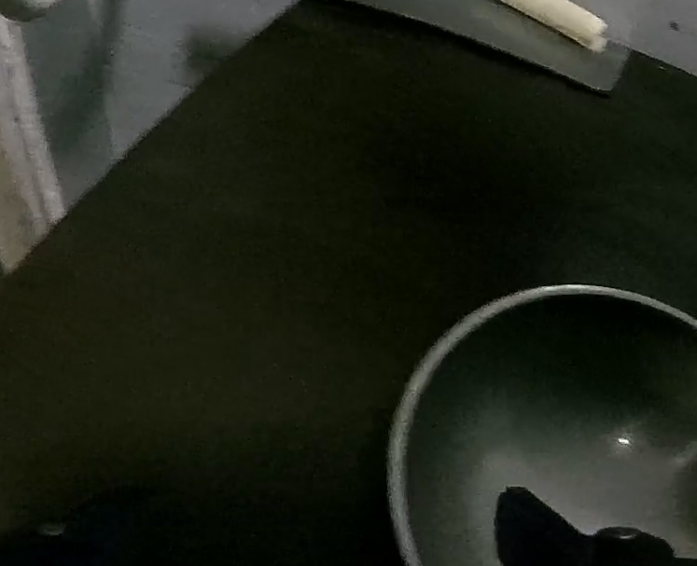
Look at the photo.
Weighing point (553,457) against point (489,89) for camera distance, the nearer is point (553,457).
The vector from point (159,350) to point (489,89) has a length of 0.226 metres.
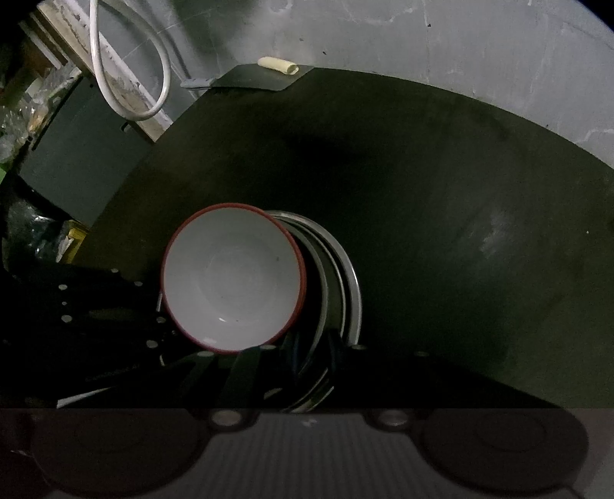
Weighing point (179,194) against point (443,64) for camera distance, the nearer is point (443,64).
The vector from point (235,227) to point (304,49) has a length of 0.369 metres.
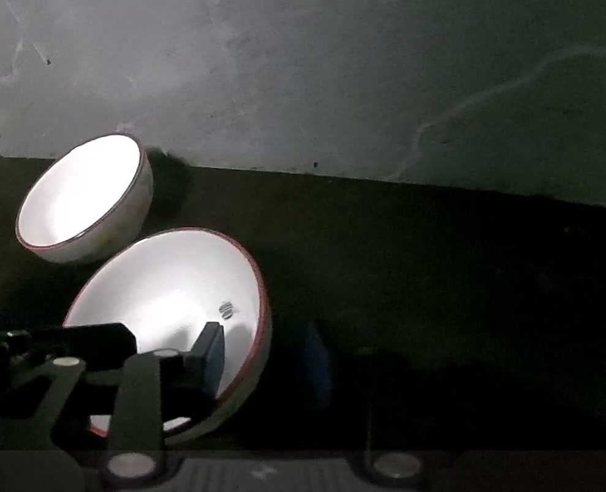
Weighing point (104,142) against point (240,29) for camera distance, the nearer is point (240,29).
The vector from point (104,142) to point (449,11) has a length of 0.201 metres.
